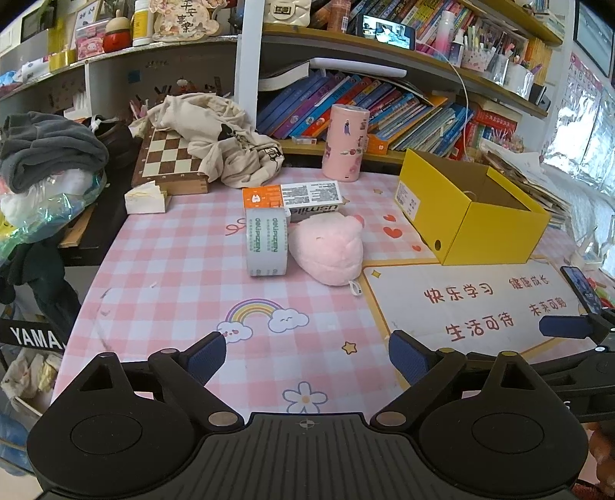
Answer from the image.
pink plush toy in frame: Yes
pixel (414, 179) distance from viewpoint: 0.496 metres
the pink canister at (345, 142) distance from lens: 0.559 metres
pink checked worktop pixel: (172, 269)
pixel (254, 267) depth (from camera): 0.321 metres
